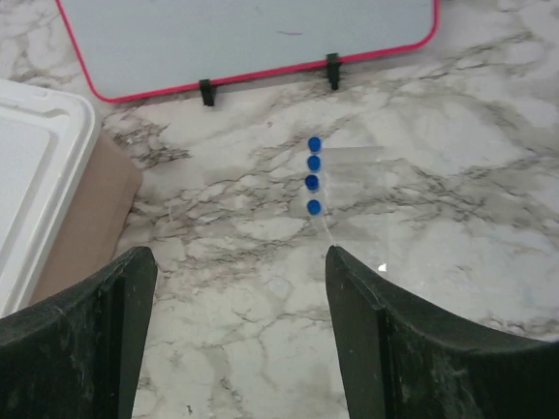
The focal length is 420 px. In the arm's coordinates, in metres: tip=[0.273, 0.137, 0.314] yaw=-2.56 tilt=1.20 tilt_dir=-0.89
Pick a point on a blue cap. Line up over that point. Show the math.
Blue cap: at (315, 164)
Spot straight below the gripper: (323, 309)
Gap right in the picture ≈ 0.009 m
Gap up in the picture ≈ 0.126 m
Picture right, in the arm's axes = (cos(yaw), sin(yaw)) = (cos(-2.56), sin(-2.56)) = (-0.836, -0.549)
Picture up, in the arm's axes = (-sin(yaw), cos(yaw)) = (0.549, -0.836)
Move = gap right × picture right + gap up × picture up = 0.009 × (-0.836, -0.549) + 0.126 × (0.549, -0.836) = (0.062, -0.110) m
Target = tip + move = (0.273, 0.137) + (0.062, -0.110) = (0.335, 0.027) m
Length of the move = √(0.062² + (-0.110)²) = 0.126 m
Lined up to begin with (within 0.02 m)? 0.126 ≥ 0.02, so no
